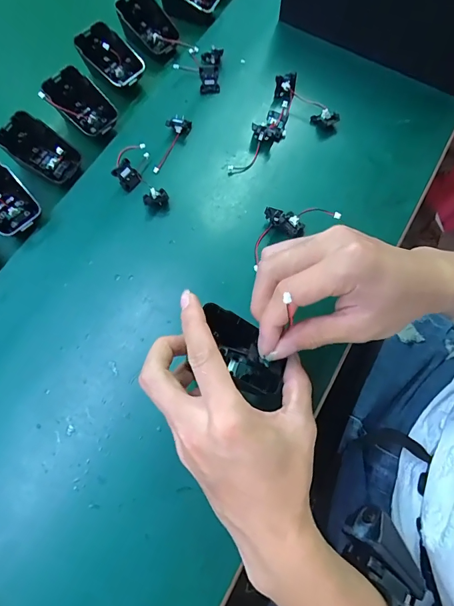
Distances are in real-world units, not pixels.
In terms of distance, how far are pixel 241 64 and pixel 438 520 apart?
490 millimetres

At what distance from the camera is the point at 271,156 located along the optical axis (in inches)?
15.41

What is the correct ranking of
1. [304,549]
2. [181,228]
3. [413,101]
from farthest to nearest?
1. [413,101]
2. [181,228]
3. [304,549]

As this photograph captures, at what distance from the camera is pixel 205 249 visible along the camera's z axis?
344 millimetres

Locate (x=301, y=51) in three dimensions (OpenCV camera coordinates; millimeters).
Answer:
(86, -290, 430)

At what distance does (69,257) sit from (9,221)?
0.07 metres

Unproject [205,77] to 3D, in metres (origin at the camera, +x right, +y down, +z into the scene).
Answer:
(-0.024, -0.241, 0.398)

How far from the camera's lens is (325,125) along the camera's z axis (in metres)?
0.38

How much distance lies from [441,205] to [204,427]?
988 mm

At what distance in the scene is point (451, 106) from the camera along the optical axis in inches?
15.56

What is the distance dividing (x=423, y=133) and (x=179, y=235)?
26.9 cm

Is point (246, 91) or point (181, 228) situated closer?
point (181, 228)

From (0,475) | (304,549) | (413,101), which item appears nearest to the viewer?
(304,549)

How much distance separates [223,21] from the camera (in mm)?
463

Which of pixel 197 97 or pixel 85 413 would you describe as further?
pixel 197 97

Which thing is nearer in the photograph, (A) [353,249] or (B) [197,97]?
(A) [353,249]

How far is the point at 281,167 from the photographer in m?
0.38

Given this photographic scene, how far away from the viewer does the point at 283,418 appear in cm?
22.8

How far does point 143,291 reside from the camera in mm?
329

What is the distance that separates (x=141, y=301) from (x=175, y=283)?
34mm

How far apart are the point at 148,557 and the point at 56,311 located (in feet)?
0.68

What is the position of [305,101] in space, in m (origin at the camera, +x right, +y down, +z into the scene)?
(0.081, -0.210, 0.389)

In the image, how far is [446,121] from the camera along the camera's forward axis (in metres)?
0.38
